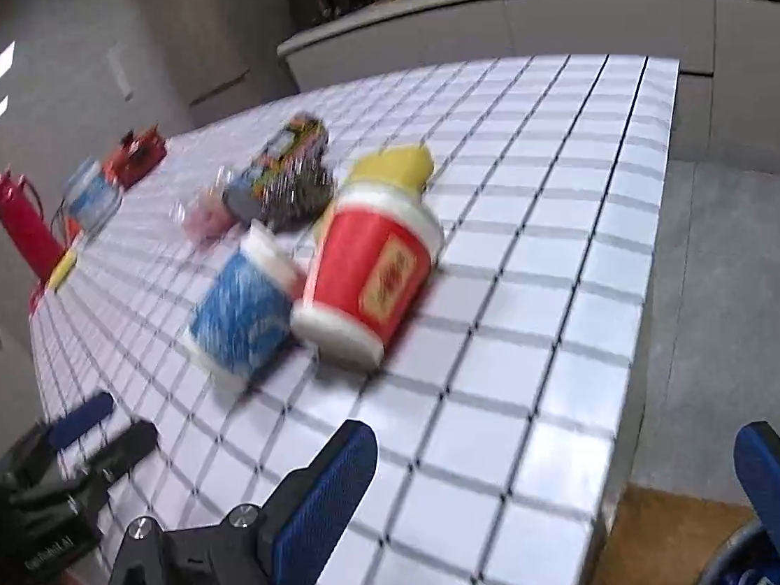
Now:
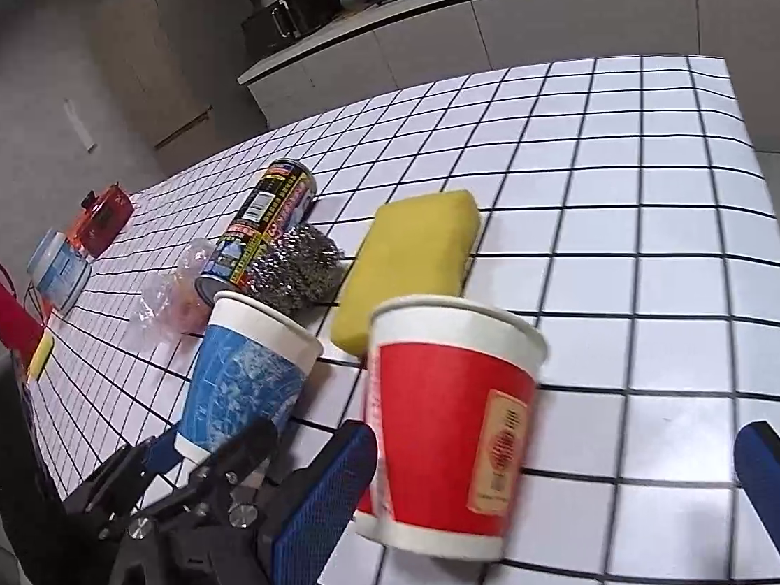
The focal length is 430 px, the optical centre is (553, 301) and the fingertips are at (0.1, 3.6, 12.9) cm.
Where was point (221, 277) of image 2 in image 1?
[244, 190]
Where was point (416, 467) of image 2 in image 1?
[333, 274]
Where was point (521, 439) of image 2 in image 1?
[407, 282]
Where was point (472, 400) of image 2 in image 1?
[377, 241]
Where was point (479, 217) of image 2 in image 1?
[433, 160]
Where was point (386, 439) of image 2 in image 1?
[322, 263]
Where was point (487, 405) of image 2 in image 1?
[386, 243]
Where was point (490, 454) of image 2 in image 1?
[381, 275]
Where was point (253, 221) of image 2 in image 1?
[274, 156]
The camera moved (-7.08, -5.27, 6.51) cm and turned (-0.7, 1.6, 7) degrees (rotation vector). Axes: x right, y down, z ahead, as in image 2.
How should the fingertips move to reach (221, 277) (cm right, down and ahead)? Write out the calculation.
Match in image 1: (244, 190)
Lens distortion: too large to triangulate
Depth: about 22.4 cm
Right of the camera: about -22.2 cm
Down from the camera: about -1.6 cm
From the fingertips = (right, down, depth) - fingertips = (-22.2, -1.6, 22.4) - (0.1, 3.6, 12.9) = (-22.3, -5.2, 9.5) cm
Would closing now pinch that exact spot? no
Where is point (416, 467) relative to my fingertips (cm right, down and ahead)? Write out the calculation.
Match in image 1: (333, 274)
Lens distortion: too large to triangulate
Depth: about 11.9 cm
Right of the camera: about -4.2 cm
Down from the camera: about 5.0 cm
From the fingertips = (right, down, depth) - fingertips = (-4.2, 5.0, 11.9) - (0.1, 3.6, 12.9) = (-4.3, 1.4, -1.0) cm
Would closing now pinch that exact spot? maybe
